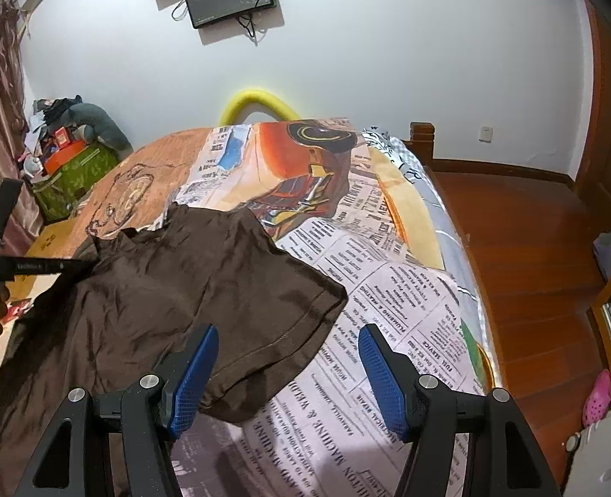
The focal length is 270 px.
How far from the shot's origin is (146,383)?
63 millimetres

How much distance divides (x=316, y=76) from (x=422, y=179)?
96.1cm

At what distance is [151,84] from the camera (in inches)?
43.05

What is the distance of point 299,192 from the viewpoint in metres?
0.396

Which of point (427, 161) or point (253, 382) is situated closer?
point (253, 382)

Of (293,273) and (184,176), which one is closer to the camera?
(293,273)

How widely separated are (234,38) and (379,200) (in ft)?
3.894

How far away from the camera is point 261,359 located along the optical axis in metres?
0.146

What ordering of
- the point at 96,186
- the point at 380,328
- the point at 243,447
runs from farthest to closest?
the point at 96,186
the point at 380,328
the point at 243,447

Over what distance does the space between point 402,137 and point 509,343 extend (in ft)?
3.574

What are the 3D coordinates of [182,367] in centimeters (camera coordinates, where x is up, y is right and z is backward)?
(-3.8, -4.0, -7.4)

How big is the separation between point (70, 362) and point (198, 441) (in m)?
0.156

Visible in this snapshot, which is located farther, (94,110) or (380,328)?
(94,110)

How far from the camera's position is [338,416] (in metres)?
0.118

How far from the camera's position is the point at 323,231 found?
228 mm

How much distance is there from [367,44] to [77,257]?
4.327 feet

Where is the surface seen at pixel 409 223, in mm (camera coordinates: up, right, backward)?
(33, 134, -324)

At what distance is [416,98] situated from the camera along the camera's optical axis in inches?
43.21

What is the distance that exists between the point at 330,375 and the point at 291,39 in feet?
4.358

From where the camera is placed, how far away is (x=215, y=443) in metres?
0.119

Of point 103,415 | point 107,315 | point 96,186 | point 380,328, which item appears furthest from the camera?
point 96,186

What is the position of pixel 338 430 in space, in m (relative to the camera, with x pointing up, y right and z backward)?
(-0.091, 0.018, -0.112)

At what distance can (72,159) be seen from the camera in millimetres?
1020
